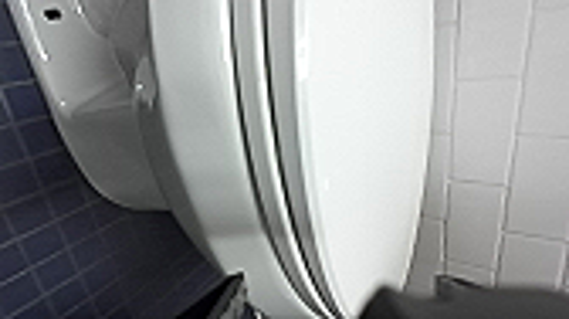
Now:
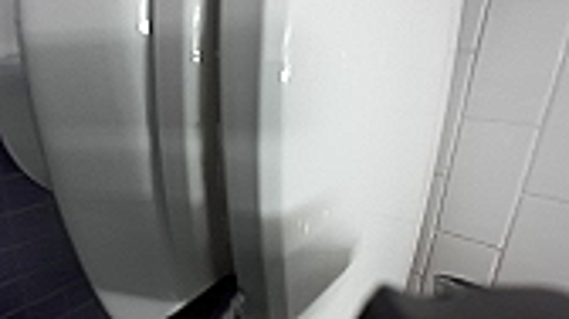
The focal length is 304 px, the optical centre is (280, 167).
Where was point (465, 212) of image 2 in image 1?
[471, 160]
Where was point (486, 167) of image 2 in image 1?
[482, 120]
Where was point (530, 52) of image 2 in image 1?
[503, 15]
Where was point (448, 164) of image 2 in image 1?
[450, 123]
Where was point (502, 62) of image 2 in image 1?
[481, 28]
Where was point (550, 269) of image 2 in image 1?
[551, 195]
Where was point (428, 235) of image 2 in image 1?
[443, 186]
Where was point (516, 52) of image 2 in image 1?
[491, 17]
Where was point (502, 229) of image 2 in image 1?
[505, 169]
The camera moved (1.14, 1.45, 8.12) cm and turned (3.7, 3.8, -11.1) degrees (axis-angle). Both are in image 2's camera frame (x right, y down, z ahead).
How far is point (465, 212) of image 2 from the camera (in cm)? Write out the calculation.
In image 1: (471, 160)
Lens distortion: small
With the camera's turn undone = (471, 160) rotated by (-3.7, -3.8, 11.1) degrees = (441, 213)
Disparity in x = 441 - 465 = -24 px
Pixels from centre = 441 - 280 = 161 px
Depth = (focal length * move right - pixels from centre * move ahead) / disparity = (304 * 1.14 - 161 * 8.12) / (-24) = (346.56 - 1307.32) / (-24) = -960.76 / (-24) = 40.0 cm
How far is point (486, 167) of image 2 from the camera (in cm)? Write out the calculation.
In image 1: (482, 120)
Lens distortion: small
With the camera's turn undone = (482, 120) rotated by (-3.7, -3.8, 11.1) degrees = (457, 177)
Disparity in x = 457 - 486 = -29 px
Pixels from centre = 457 - 280 = 177 px
Depth = (focal length * move right - pixels from centre * move ahead) / disparity = (304 * 1.14 - 177 * 8.12) / (-29) = (346.56 - 1437.24) / (-29) = -1090.68 / (-29) = 37.6 cm
